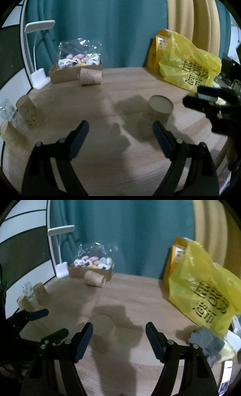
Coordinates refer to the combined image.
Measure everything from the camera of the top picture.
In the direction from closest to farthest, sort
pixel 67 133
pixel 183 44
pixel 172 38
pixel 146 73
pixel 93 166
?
pixel 93 166 → pixel 67 133 → pixel 183 44 → pixel 172 38 → pixel 146 73

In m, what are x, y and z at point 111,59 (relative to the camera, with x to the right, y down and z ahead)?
(-0.051, -0.219, 0.495)

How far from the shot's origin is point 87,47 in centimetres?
36.2

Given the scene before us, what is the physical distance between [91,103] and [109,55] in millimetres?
328

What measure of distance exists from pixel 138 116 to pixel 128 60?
37.7 centimetres

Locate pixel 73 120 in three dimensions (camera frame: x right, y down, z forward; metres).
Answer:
(-0.124, 0.060, 0.218)

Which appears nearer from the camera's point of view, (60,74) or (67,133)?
(67,133)

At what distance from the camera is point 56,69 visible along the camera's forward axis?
1.049 feet

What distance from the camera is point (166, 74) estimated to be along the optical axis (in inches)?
14.57

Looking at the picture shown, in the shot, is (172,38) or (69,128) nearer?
(69,128)

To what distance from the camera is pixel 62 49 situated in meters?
0.327

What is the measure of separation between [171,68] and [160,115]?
1.067 feet

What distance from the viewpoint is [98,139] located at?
186 millimetres

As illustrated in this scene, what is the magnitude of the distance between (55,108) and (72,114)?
2.89 inches

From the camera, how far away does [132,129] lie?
8.28 inches

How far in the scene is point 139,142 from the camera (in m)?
0.183

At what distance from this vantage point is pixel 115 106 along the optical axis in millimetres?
268
